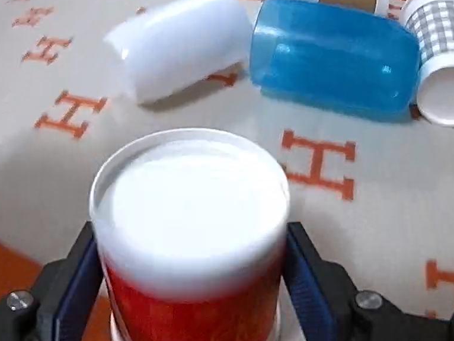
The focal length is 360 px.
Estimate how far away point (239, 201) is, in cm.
9.4
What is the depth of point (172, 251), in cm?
8.2
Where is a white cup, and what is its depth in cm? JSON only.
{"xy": [166, 48], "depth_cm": 22.2}
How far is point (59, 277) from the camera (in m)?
0.086
